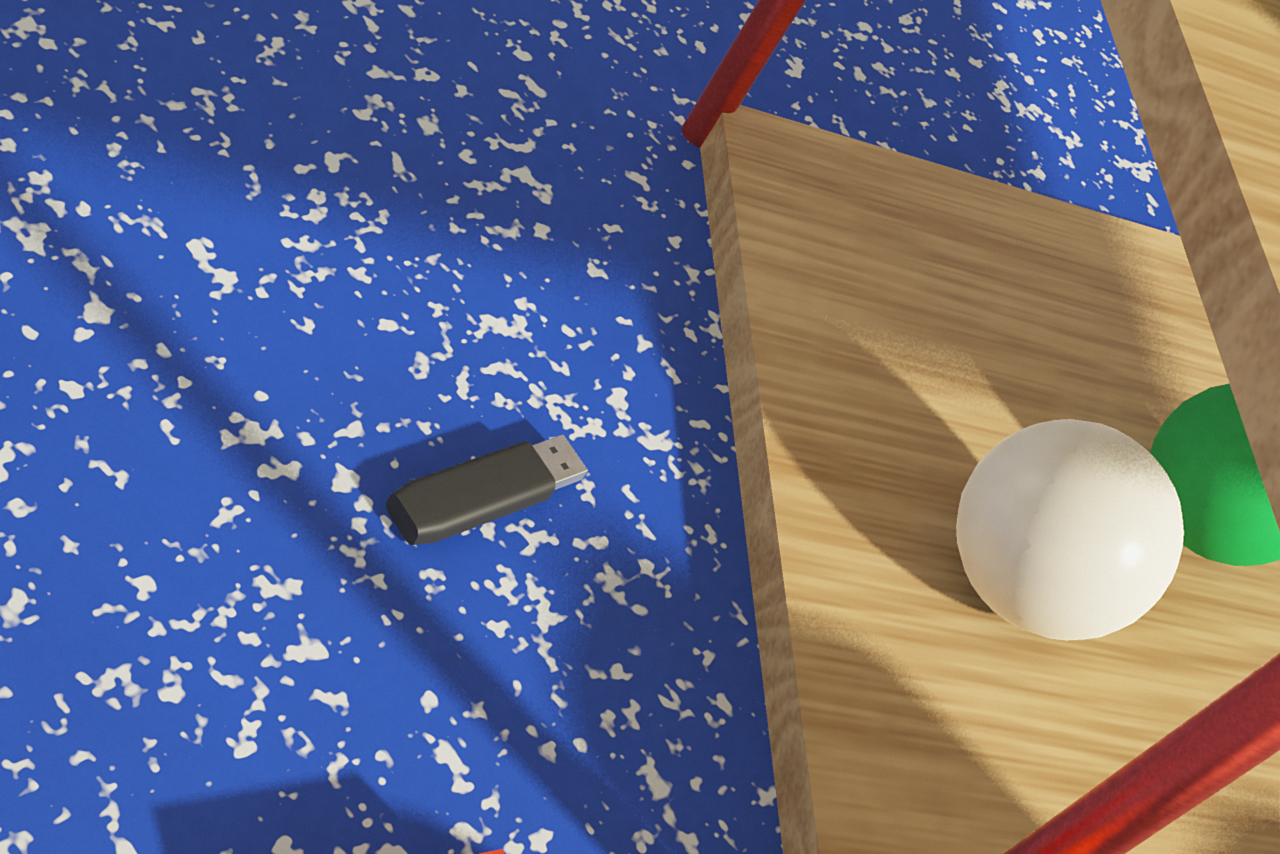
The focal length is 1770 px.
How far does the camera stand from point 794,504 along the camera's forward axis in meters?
0.462

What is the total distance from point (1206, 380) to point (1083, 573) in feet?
0.550

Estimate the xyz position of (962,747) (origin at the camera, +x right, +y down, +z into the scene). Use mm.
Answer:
(80, 79, 437)

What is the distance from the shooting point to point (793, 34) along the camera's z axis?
0.619 meters

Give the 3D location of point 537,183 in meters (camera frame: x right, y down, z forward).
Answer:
(-0.030, -0.071, 0.518)

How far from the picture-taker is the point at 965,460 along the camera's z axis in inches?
19.68

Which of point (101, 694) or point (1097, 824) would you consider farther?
point (101, 694)

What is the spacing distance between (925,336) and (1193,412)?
79mm

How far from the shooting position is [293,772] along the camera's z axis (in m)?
0.377

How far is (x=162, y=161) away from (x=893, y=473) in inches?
8.34

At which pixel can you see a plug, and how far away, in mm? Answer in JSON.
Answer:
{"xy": [483, 489], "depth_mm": 431}

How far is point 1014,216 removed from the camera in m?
0.581

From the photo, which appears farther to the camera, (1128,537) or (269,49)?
(269,49)

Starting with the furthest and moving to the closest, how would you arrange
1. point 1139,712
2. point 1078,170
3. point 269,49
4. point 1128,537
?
1. point 1078,170
2. point 269,49
3. point 1139,712
4. point 1128,537

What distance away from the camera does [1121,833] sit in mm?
302

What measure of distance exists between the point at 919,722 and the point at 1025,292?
176 millimetres

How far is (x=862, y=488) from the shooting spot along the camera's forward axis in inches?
18.74

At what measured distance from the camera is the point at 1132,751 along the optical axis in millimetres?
460
